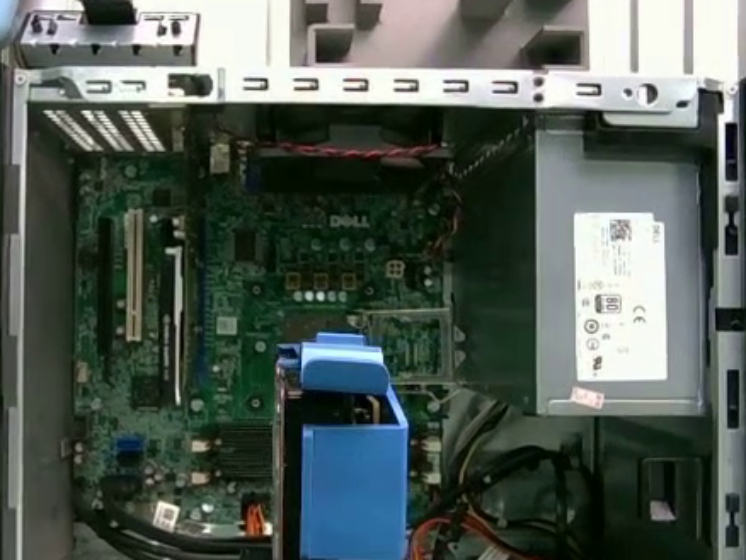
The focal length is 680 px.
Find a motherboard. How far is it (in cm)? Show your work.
Position in the image: (217, 257)
Edge pixels: (75, 331), (452, 331)
Size in pixels = 452 - 75 = 377 px
Physical size ≈ 24.5 cm
Depth = focal length · physical size / size in pixels = 680 · 24.5 / 377 = 44.2 cm
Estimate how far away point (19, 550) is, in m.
0.295
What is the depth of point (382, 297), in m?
0.447
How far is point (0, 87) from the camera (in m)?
0.292
